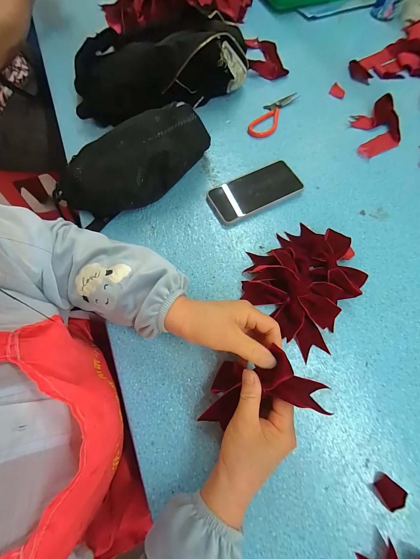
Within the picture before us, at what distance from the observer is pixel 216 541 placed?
0.20 metres

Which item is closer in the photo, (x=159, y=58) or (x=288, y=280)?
(x=288, y=280)

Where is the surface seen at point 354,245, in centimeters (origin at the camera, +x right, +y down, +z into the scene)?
(24.2, -5.6, 38.6)

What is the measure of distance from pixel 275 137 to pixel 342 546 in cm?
62.1

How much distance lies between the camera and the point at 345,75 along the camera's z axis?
0.54m

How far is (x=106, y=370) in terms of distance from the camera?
34.0 centimetres

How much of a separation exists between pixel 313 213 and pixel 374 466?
0.37 m

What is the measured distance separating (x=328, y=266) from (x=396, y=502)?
0.962 ft

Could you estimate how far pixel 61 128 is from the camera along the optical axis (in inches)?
17.30

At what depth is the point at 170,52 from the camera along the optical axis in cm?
40.8

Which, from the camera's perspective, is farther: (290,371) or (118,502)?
(118,502)

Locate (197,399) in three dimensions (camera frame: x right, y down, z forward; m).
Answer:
(-0.016, 0.157, 0.302)

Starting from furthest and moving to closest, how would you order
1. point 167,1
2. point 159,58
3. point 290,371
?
1. point 167,1
2. point 159,58
3. point 290,371

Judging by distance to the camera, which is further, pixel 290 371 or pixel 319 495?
pixel 319 495

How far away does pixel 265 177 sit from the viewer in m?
0.42

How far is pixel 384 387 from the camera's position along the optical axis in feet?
1.02

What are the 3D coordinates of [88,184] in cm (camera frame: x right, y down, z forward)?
(-19.5, -15.3, 36.9)

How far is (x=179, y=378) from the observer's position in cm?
31.0

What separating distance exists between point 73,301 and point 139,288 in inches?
3.72

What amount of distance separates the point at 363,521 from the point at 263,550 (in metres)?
0.12

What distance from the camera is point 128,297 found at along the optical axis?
26.8 centimetres

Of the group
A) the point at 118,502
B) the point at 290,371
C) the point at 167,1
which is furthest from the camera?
the point at 167,1

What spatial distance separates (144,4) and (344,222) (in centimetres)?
65.1
